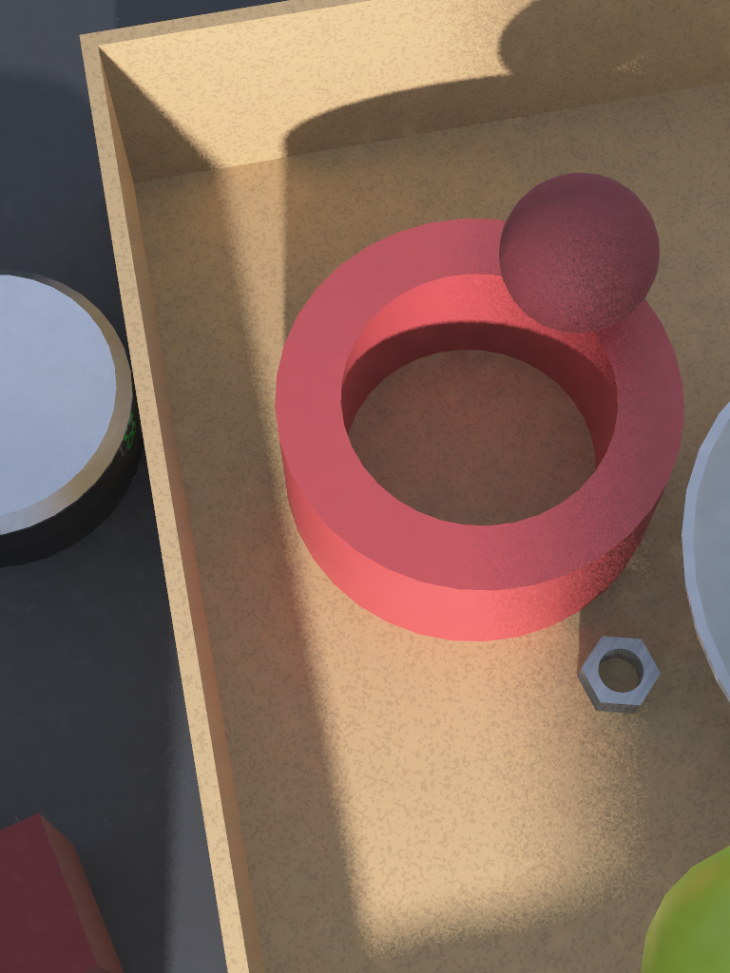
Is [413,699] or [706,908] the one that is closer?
[706,908]

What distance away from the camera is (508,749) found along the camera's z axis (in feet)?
1.497

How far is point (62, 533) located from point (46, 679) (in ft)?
0.140

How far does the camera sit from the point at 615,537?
42.8cm

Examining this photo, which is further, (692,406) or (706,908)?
(692,406)

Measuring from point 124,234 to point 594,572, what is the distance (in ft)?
0.513

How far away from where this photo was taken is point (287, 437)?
1.443 ft

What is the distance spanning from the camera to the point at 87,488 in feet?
1.496

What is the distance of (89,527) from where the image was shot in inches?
18.72

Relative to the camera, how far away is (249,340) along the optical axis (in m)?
0.504

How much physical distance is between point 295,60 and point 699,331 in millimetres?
149

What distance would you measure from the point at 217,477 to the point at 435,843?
4.98 inches

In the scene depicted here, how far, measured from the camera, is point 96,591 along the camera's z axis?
47.8 cm

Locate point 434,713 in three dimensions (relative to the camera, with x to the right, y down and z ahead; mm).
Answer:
(20, 64, 460)

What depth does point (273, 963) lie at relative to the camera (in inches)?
17.14

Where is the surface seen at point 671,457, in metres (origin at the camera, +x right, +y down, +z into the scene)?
(0.083, -0.008, 0.437)

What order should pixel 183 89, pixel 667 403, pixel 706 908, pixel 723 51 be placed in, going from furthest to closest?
pixel 723 51, pixel 183 89, pixel 667 403, pixel 706 908
